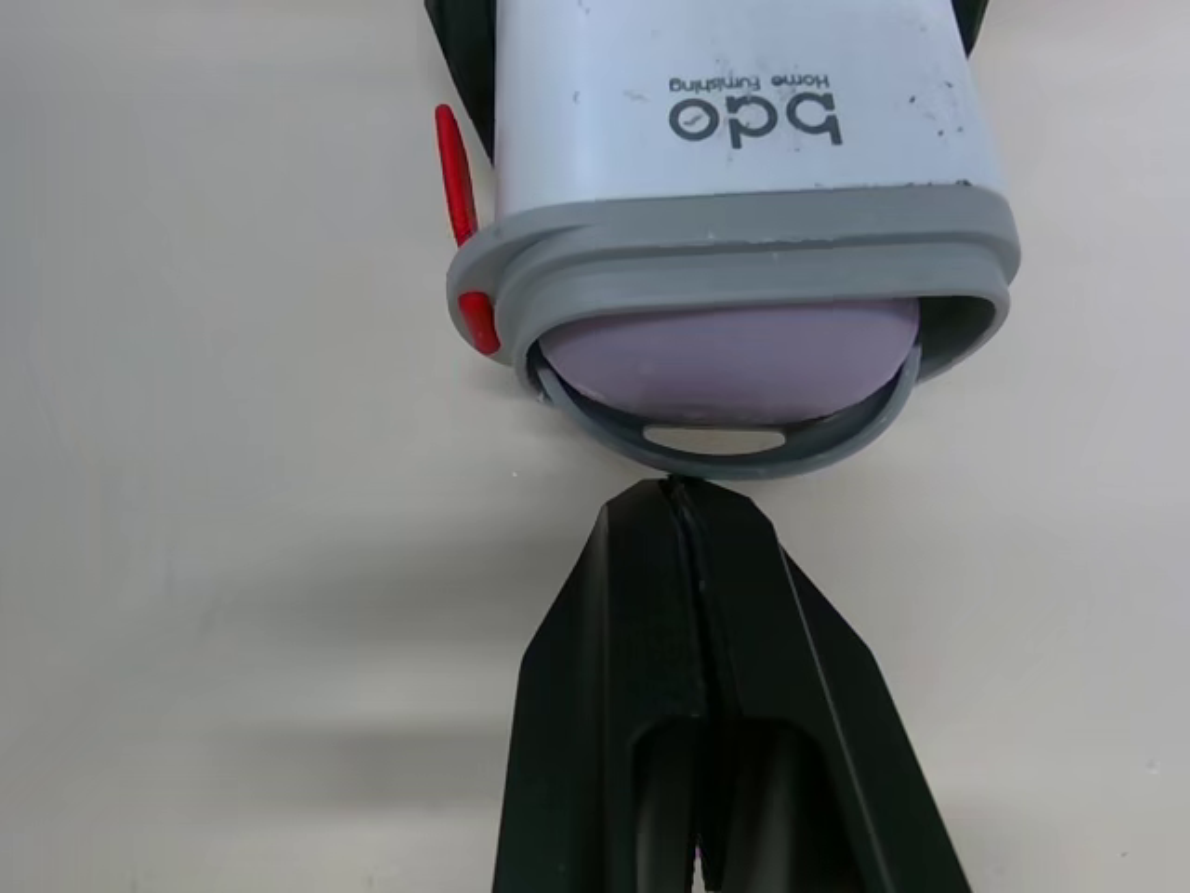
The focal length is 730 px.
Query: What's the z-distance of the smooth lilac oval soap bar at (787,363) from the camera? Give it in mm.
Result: I'd say 85 millimetres.
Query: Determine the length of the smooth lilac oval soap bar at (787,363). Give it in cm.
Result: Estimated 4.2 centimetres.
